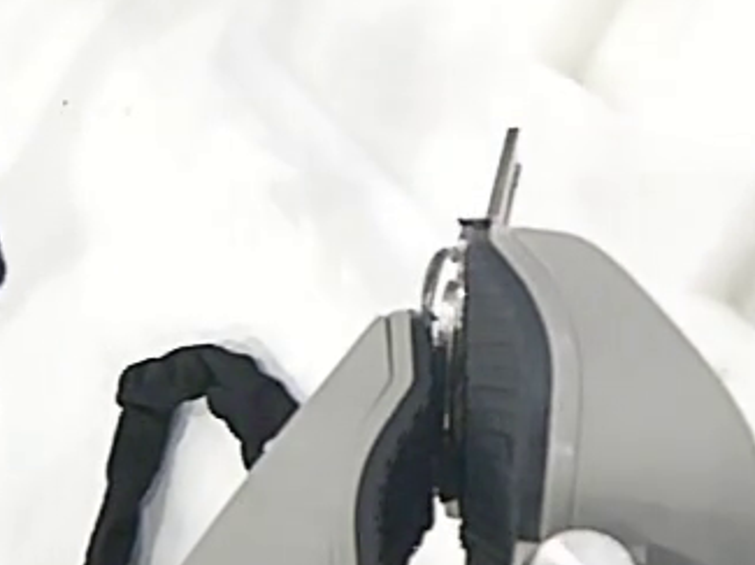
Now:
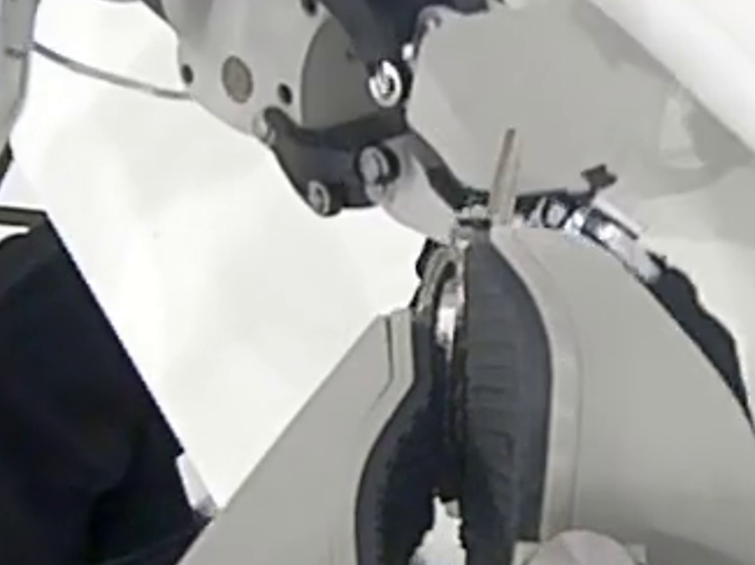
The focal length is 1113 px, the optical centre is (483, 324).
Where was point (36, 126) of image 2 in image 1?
out of view
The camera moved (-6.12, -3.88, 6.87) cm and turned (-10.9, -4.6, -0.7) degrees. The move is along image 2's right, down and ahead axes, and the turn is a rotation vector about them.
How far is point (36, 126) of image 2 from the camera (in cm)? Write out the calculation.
In image 1: out of view, so can't triangulate
Depth by eye ≈ 67.2 cm
